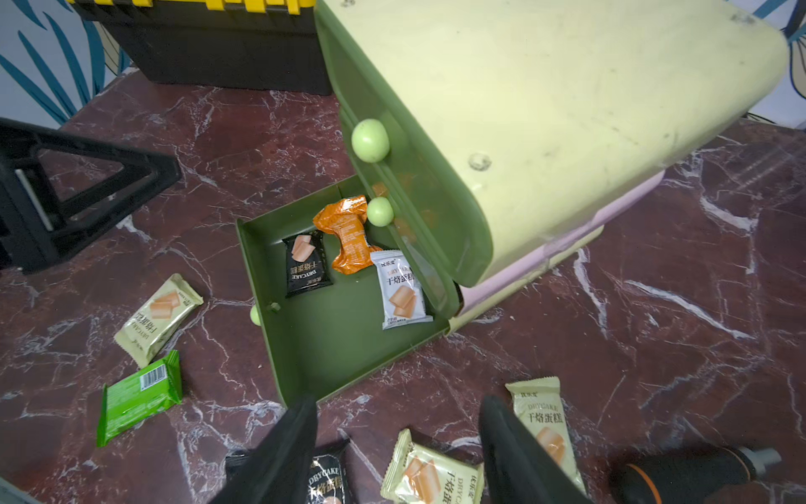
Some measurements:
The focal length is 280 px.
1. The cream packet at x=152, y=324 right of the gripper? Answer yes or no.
no
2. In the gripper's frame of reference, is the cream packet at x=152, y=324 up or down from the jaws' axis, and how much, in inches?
down 4.7in
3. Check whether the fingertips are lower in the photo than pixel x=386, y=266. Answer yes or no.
yes
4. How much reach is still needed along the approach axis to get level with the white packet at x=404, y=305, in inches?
7.2in
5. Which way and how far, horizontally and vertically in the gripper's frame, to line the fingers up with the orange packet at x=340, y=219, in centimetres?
left 7.1cm, down 3.6cm
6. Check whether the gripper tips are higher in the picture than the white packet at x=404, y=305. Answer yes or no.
no
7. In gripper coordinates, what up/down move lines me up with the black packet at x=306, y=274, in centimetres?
down 8.1cm
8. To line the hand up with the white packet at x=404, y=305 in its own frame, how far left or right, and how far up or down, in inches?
right 0.3in, down 3.9in
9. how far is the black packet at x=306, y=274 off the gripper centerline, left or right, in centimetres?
left 10.5cm
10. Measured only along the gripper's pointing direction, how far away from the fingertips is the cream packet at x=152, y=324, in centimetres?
17.5cm
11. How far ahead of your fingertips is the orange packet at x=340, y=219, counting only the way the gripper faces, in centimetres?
25.9cm
